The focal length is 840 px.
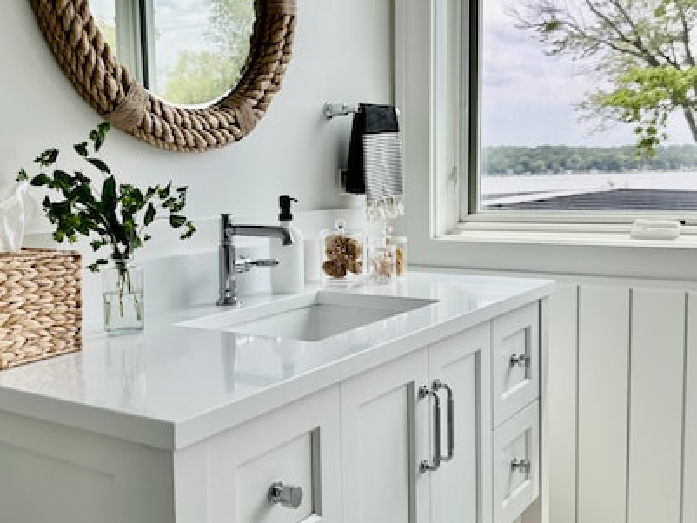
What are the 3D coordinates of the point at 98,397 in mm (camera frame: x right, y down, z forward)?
(-273, 148, 907)

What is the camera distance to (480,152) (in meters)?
2.28

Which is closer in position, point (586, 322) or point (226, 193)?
point (226, 193)

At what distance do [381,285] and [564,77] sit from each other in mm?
798

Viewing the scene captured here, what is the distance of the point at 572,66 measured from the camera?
2134 mm

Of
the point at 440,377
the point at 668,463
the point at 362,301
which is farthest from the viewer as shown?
the point at 668,463

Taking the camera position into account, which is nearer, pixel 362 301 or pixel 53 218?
pixel 53 218

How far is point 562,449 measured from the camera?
2078 millimetres

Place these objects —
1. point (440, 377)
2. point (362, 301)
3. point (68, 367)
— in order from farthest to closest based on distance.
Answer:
1. point (362, 301)
2. point (440, 377)
3. point (68, 367)

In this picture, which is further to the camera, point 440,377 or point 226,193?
point 226,193

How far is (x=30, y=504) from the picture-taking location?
97cm

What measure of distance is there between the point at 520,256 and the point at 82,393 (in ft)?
4.52

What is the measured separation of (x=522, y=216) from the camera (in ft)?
7.34

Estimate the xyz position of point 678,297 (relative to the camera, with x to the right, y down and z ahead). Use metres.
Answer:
(0.74, 0.08, 1.91)

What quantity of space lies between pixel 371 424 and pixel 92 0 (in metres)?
0.80

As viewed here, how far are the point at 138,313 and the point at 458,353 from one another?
1.76 feet

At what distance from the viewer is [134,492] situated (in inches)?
34.0

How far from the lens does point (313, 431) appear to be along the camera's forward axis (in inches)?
41.7

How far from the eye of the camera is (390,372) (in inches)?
48.4

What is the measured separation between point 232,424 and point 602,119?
1.53 m

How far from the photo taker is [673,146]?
204 cm

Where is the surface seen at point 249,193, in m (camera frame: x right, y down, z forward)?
(-0.20, -0.14, 1.72)

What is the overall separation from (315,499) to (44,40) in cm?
79
